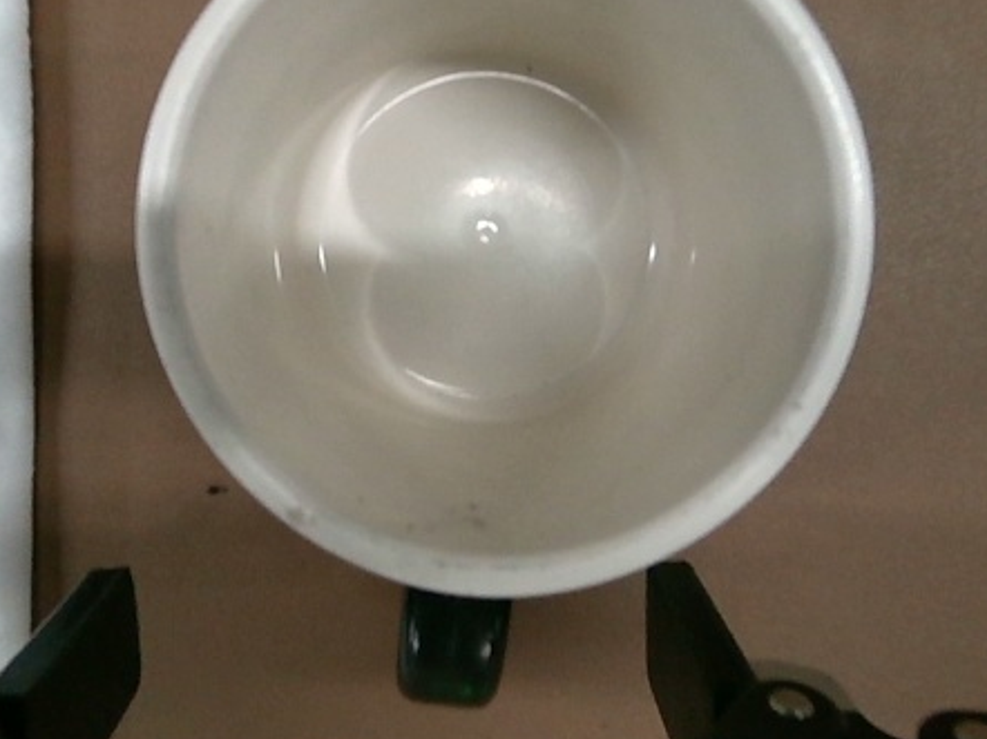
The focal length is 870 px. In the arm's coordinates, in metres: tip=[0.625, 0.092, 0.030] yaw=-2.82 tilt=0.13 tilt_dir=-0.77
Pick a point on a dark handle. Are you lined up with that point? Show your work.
Dark handle: at (452, 637)
Where the gripper would land: (393, 581)
Offset right in the image ~ 0.012 m
Offset up in the image ~ 0.002 m
Image right, in the arm's axes = (cos(yaw), sin(yaw)) = (cos(-2.82), sin(-2.82)) = (-0.949, -0.316)
Image up, in the arm's axes = (-sin(yaw), cos(yaw)) = (0.316, -0.949)
Move = offset right * image right + offset up * image up = 0.012 * (-0.949, -0.316) + 0.002 * (0.316, -0.949) = (-0.011, -0.006) m
Goal = tip + move = (0.625, 0.092) + (-0.011, -0.006) = (0.614, 0.086) m
Distance to move = sqrt((-0.011)**2 + (-0.006)**2) = 0.013 m
Lined up (within 0.02 m)? 0.013 < 0.02, so yes
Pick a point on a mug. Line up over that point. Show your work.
Mug: at (505, 184)
Where the gripper would land: (393, 581)
Offset right in the image ~ 0.022 m
Offset up in the image ~ 0.077 m
Image right, in the arm's axes = (cos(yaw), sin(yaw)) = (cos(-2.82), sin(-2.82)) = (-0.949, -0.316)
Image up, in the arm's axes = (-sin(yaw), cos(yaw)) = (0.316, -0.949)
Move = offset right * image right + offset up * image up = 0.022 * (-0.949, -0.316) + 0.077 * (0.316, -0.949) = (0.003, -0.080) m
Goal = tip + move = (0.625, 0.092) + (0.003, -0.080) = (0.628, 0.012) m
Distance to move = sqrt(0.003**2 + (-0.080)**2) = 0.080 m
Lined up before moving (within 0.02 m)? 0.080 >= 0.02, so no
